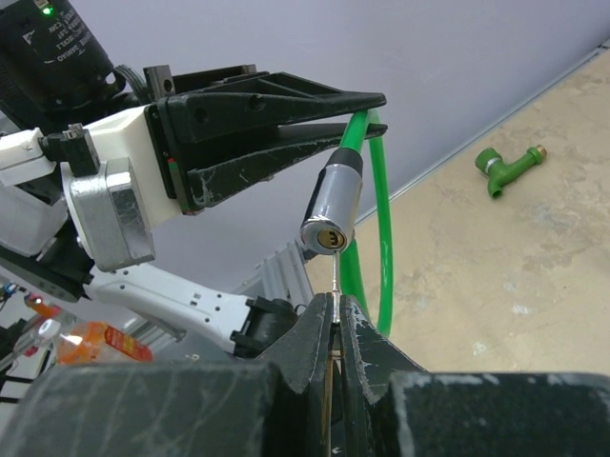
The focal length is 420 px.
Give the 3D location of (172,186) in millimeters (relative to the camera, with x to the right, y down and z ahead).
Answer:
(-72, -23, 234)

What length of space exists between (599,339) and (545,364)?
0.201 feet

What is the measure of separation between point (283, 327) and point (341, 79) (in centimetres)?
42.1

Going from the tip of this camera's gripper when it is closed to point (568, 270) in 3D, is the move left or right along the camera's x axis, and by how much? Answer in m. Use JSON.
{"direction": "right", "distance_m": 0.308}

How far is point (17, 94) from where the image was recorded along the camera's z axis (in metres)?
0.241

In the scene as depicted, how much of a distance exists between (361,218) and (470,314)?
0.327 m

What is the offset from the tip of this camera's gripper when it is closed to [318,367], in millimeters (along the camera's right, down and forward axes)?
(-9, -1, -68)

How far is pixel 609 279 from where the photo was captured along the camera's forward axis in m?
0.437

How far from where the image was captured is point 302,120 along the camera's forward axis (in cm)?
23.9

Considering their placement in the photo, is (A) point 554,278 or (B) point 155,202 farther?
(A) point 554,278

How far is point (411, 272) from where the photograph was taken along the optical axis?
2.037 ft

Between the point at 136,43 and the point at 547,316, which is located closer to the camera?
the point at 547,316

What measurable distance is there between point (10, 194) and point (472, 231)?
55.5 centimetres

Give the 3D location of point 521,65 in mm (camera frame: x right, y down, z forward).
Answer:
(403, -304, 734)

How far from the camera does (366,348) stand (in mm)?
89

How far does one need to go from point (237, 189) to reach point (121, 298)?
0.356m

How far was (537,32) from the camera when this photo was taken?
0.706 metres

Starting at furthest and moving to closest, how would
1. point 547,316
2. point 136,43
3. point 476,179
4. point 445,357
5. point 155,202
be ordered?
1. point 476,179
2. point 136,43
3. point 445,357
4. point 547,316
5. point 155,202

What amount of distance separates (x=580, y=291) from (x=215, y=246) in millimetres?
618

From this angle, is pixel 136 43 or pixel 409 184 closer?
pixel 136 43

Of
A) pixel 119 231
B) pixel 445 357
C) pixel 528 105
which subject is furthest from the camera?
pixel 528 105

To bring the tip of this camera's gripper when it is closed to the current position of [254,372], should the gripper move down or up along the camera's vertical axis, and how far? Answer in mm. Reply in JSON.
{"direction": "up", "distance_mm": 17}

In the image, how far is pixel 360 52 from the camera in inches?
26.56

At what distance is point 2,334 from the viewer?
1489mm

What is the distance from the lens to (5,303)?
55.77 inches

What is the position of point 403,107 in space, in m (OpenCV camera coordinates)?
(0.180, -0.220, 0.739)

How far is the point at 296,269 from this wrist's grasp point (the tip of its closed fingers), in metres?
0.637
